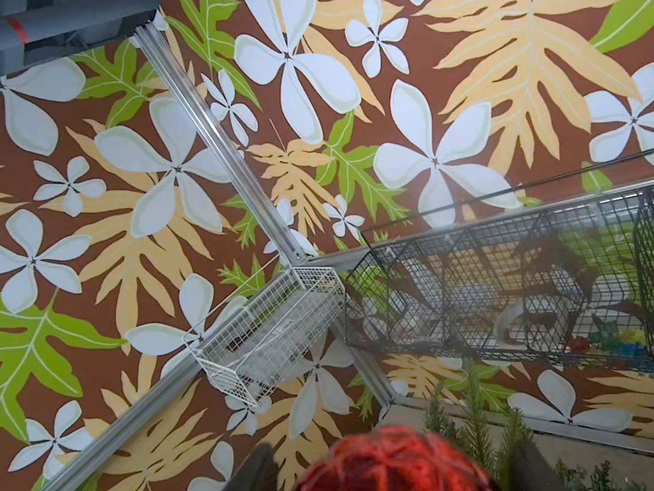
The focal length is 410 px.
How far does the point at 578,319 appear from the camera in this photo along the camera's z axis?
0.442m

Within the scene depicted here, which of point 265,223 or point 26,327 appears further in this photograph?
point 265,223

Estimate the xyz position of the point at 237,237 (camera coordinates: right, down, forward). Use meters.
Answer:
(-0.184, -0.018, 0.914)

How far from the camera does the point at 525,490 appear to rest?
0.246 feet

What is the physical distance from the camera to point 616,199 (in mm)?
386

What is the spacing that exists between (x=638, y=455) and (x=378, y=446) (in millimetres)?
698

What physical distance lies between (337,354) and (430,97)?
2.216 feet

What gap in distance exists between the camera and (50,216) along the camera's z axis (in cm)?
73.7

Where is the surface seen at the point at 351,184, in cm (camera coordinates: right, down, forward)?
(4.8, -10.0, 70.6)

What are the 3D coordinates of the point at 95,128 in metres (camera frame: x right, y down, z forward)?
(-0.403, -0.196, 0.789)

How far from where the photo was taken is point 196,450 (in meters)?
0.816

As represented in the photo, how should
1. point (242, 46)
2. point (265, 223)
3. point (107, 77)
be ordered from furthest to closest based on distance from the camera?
point (265, 223)
point (107, 77)
point (242, 46)

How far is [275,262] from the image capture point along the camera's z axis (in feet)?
3.136

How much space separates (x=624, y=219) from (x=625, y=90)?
4.91 inches

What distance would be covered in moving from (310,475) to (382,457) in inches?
0.62

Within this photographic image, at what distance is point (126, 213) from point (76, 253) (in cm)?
10.0

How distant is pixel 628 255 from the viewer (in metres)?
0.440

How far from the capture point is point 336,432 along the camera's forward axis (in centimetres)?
98.6

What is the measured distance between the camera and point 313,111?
2.174ft

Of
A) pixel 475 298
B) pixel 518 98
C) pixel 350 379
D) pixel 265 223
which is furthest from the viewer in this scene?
pixel 350 379

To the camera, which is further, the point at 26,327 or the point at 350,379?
the point at 350,379

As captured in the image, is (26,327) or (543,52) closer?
(543,52)

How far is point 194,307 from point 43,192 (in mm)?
300
